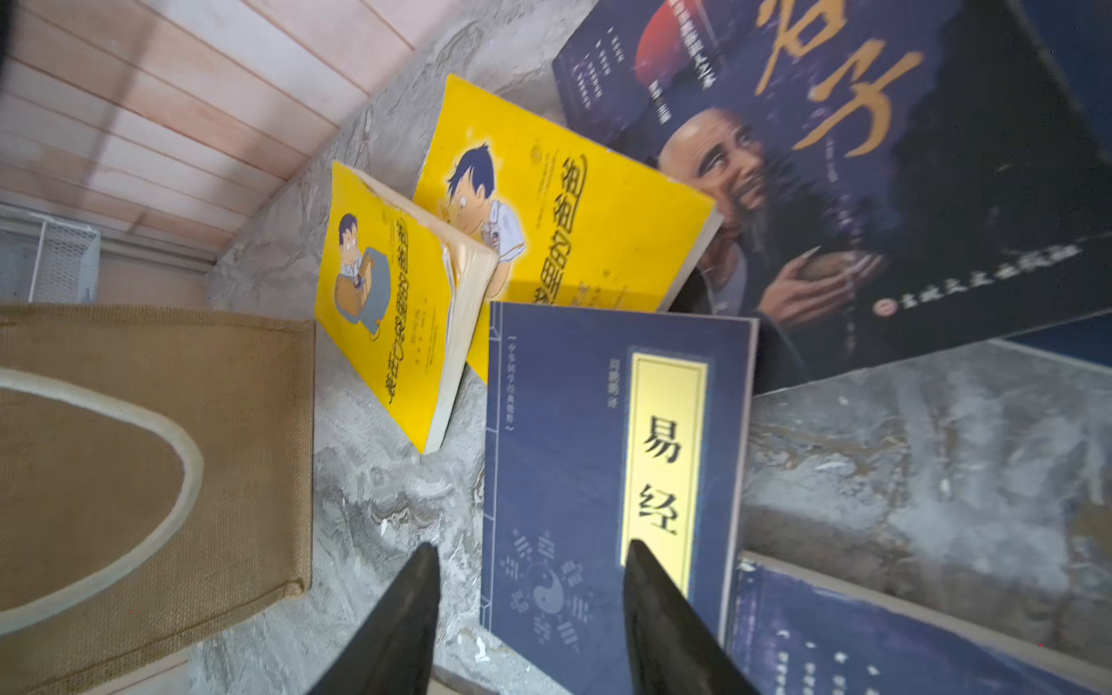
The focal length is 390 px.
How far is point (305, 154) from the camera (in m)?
0.491
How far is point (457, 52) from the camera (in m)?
0.318
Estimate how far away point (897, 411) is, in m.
0.144
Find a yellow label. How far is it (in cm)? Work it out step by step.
Position in the image: (664, 469)
Edges: (625, 471), (698, 477)
Size in pixels = sqrt((698 - 625)**2 + (477 - 471)**2) = 73 px
Physical size ~ 3.2 cm
Distance = focal length * physical size / size in pixels = 390 * 3.2 / 73 = 17.1 cm
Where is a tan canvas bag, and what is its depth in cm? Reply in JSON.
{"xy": [151, 451], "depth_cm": 30.0}
